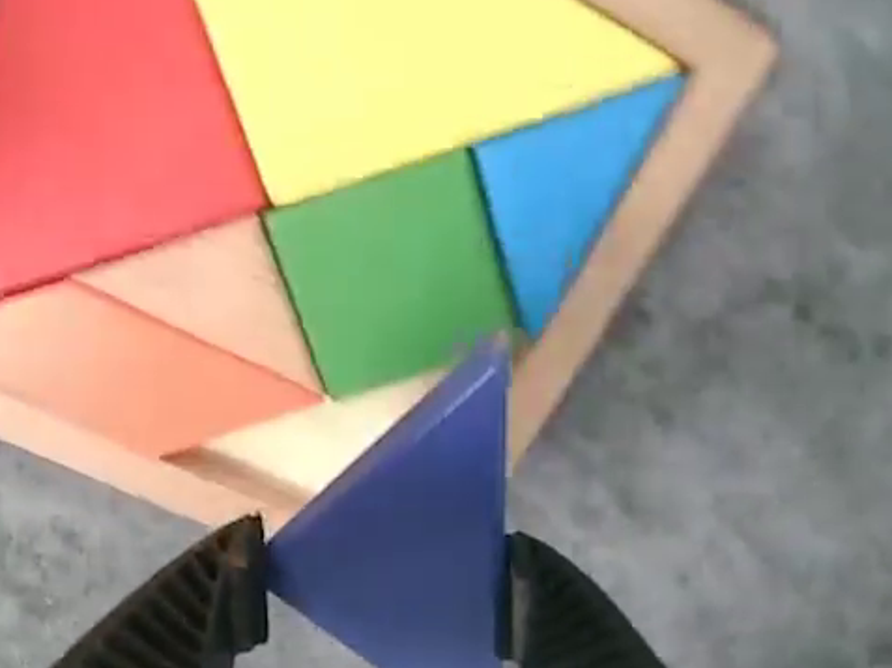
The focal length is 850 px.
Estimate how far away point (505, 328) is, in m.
0.158
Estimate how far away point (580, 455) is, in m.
0.174
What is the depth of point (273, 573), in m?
0.125
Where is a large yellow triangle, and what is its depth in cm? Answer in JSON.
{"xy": [365, 72], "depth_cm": 13.9}
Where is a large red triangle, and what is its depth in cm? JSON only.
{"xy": [98, 146], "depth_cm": 14.4}
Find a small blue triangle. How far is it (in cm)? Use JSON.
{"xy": [556, 174], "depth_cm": 14.7}
